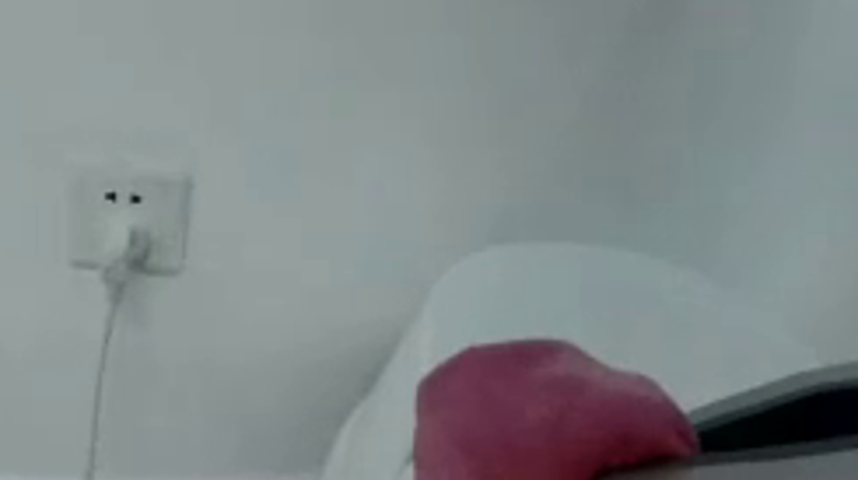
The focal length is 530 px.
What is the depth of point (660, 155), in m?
0.46
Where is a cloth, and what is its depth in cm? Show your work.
Pixel: (520, 425)
Edge pixels: (419, 410), (696, 452)
Span in the image = √((696 − 419)² + (452 − 410)²) = 280 px
True span ≈ 7.7 cm
Distance from the camera = focal length × true span / span in the image = 530 × 7.7 / 280 = 14.6 cm
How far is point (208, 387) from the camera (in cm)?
45.7
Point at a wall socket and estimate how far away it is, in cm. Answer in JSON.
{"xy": [106, 194], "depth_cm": 32.6}
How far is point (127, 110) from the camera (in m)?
0.31
